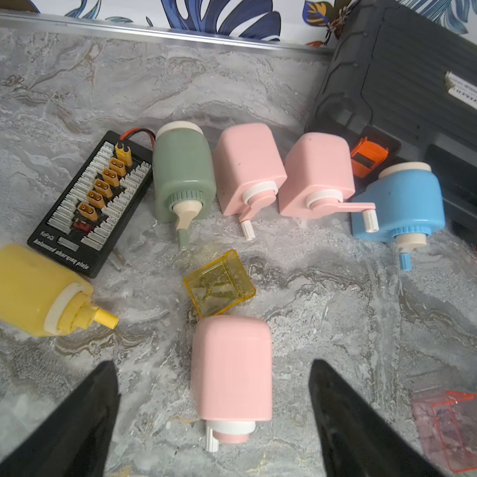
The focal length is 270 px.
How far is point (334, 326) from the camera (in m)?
0.292
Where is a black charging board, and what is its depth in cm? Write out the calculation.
Position in the image: (76, 247)
Opposite edges: (67, 185), (128, 221)
Span in the image = √((128 − 67)² + (221 − 185)²) = 71 px
Actual span ≈ 7.1 cm
Depth = focal length × actual span ÷ span in the image = 270 × 7.1 ÷ 71 = 27.0 cm
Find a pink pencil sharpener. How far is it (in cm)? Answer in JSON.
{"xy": [232, 348], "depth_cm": 19.3}
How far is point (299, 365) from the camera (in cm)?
27.2
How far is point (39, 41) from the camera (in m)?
0.352
